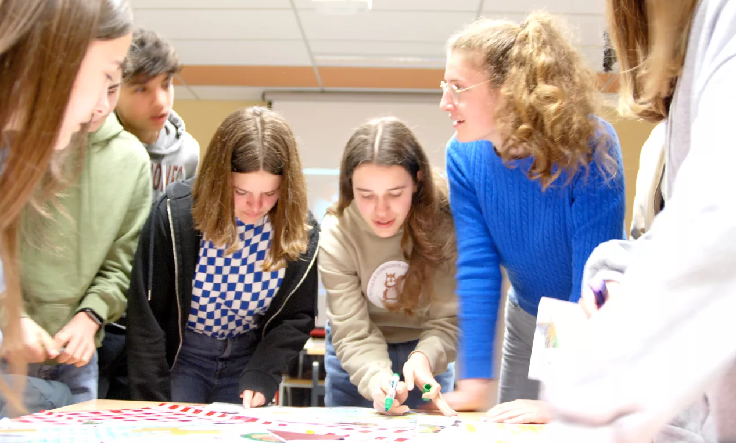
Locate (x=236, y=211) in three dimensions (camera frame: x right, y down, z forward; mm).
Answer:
(-311, -25, 1440)

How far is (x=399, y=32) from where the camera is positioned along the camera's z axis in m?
3.56

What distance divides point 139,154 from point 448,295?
2.71 feet

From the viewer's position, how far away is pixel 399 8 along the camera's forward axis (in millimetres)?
3258

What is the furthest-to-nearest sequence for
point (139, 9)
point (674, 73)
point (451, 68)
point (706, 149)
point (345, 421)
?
point (139, 9), point (451, 68), point (345, 421), point (674, 73), point (706, 149)

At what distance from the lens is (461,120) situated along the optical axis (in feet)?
4.24

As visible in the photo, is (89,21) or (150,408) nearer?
(89,21)

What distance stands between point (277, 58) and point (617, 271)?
3648 millimetres

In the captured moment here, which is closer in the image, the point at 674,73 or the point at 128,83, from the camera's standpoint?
the point at 674,73

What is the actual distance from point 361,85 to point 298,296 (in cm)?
325

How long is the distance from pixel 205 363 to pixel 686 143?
1157 millimetres

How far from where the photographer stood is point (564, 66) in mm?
1218

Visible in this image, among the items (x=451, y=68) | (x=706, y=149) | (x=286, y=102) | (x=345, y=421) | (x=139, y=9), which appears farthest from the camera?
(x=286, y=102)

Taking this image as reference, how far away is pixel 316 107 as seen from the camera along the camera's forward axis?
467 centimetres

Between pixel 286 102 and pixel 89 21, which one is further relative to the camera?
pixel 286 102

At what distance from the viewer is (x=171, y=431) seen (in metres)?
0.87

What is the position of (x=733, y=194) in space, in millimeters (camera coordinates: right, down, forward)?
(194, -14, 325)

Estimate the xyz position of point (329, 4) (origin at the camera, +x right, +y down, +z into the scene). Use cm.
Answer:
(-19, -106, 298)

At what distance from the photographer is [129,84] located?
1.61 metres

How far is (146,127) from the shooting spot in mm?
1663

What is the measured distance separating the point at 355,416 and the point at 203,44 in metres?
3.22

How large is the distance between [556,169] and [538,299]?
33 centimetres

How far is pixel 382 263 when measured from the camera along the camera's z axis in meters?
1.49
